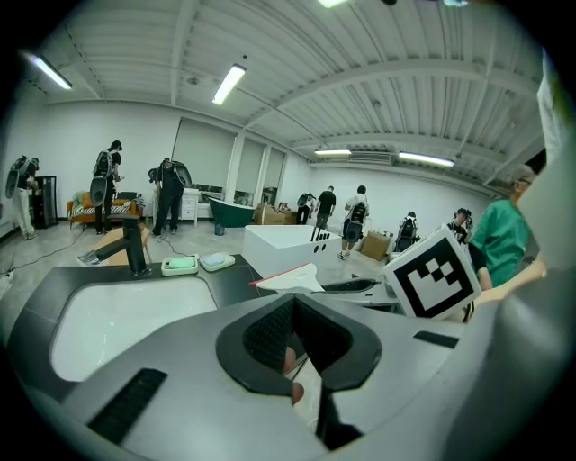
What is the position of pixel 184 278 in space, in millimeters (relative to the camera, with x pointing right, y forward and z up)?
(-326, 348, -154)

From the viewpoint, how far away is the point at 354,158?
3.45m

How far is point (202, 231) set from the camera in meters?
2.62

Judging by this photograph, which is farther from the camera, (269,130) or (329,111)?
(269,130)

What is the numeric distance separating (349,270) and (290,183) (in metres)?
3.59

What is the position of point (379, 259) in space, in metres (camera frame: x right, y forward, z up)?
(2.331, 3.127, -0.796)

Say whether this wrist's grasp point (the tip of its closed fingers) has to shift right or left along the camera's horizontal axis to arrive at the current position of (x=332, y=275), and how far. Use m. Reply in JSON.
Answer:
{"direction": "right", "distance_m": 0.682}

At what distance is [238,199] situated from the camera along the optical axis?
4.12 metres

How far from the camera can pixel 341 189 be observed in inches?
171.06

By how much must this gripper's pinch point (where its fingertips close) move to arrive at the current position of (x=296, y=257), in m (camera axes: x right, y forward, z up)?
(0.067, 1.368, -0.264)

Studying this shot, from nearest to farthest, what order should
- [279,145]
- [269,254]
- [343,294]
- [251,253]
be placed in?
[343,294], [269,254], [251,253], [279,145]

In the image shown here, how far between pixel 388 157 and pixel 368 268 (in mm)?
2863

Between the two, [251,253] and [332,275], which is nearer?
[251,253]

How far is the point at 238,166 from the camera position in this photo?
355.4 centimetres

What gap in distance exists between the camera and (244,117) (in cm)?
282.9

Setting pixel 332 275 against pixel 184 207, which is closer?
pixel 332 275

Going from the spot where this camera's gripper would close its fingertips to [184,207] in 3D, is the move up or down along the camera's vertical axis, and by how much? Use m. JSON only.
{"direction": "up", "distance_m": 0.535}

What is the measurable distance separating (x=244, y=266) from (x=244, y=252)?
128.5 centimetres

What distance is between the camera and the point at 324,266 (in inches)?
82.16

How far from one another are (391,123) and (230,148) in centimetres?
389.6

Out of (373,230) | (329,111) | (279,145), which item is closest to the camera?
(329,111)

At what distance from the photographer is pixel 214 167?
10.636 feet

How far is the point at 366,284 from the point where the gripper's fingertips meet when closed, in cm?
12.6

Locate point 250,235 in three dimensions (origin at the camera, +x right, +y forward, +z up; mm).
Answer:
(-464, 1574, -73)

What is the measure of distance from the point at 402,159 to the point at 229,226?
505.1 centimetres

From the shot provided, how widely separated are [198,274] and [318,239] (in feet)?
4.89

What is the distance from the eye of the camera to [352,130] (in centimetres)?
249.2
